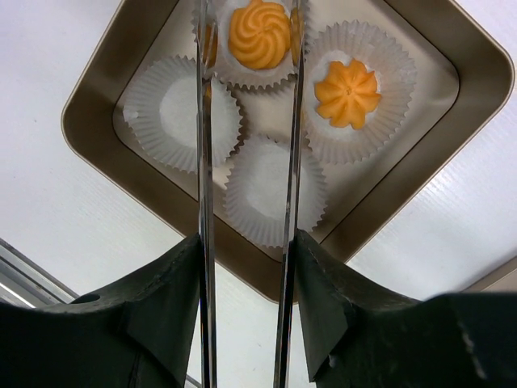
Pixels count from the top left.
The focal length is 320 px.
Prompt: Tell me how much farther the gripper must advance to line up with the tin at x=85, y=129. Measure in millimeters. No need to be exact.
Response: 79 mm

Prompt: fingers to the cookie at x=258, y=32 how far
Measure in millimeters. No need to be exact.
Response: 130 mm

